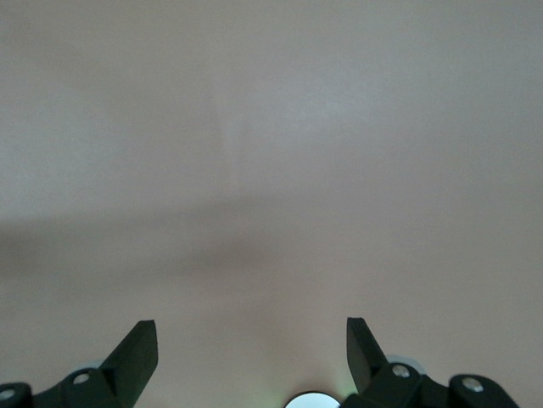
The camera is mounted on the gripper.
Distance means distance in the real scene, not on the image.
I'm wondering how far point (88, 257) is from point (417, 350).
about 29 in
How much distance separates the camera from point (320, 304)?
about 28 in
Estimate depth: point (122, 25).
about 24 in
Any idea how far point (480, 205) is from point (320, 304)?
about 15 in
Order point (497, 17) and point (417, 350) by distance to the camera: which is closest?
point (497, 17)
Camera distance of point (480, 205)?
about 26 in
